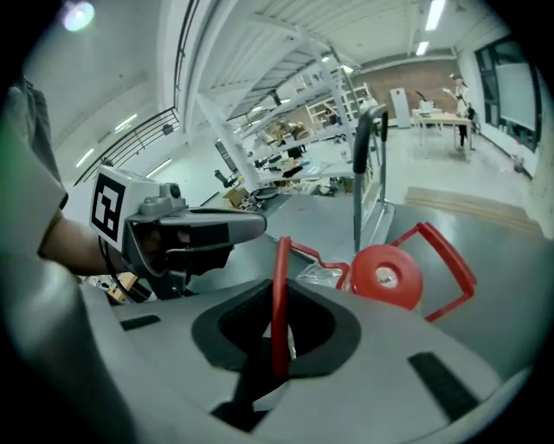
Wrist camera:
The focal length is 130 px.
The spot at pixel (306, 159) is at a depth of 6.4ft.
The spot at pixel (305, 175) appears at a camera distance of 5.3ft.
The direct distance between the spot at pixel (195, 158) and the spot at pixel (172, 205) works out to 20.8ft.
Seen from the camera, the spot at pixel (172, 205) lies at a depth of 0.4ft.
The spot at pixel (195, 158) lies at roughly 15.6ft from the camera.
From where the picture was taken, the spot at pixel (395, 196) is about 4.7ft away.
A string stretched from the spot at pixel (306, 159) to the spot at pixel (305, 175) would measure 1.8ft.
